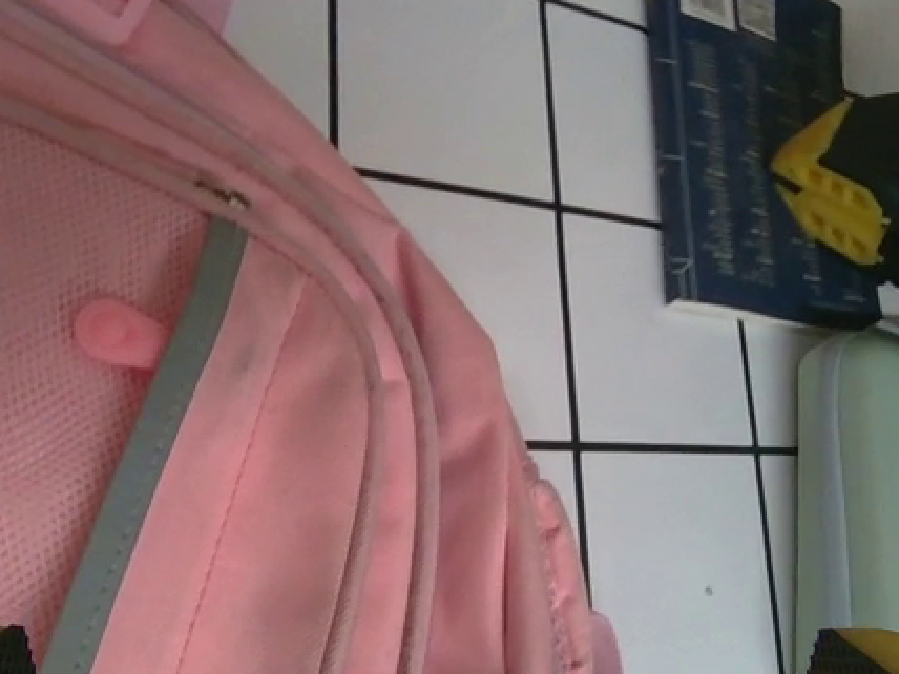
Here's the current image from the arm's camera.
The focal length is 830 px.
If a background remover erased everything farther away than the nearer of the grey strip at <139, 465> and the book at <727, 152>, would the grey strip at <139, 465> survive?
Yes.
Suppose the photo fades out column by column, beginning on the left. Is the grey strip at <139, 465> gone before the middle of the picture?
Yes.
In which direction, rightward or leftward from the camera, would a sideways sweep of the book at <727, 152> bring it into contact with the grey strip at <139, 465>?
Leftward.
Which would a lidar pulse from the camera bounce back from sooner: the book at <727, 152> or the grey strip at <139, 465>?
The grey strip.
